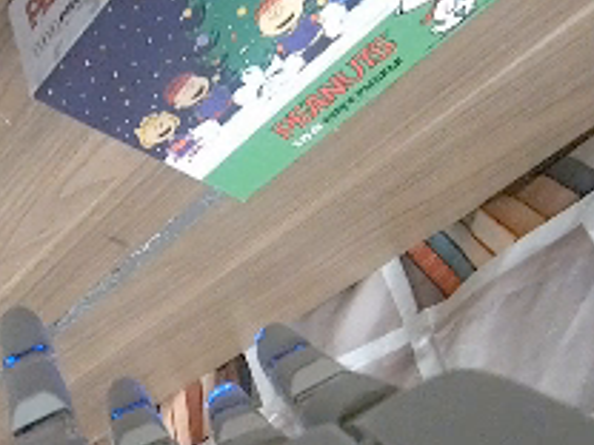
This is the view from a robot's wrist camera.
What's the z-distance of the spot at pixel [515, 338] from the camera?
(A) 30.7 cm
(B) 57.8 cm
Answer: B
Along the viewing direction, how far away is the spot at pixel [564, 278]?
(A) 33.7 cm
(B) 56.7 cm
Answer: B
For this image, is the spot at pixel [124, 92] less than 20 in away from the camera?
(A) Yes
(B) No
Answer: A
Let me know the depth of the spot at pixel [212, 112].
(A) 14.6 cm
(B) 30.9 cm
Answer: B
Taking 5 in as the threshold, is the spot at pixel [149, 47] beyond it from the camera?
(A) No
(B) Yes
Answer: B
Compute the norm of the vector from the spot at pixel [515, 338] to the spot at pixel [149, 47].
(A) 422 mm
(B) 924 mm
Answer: A
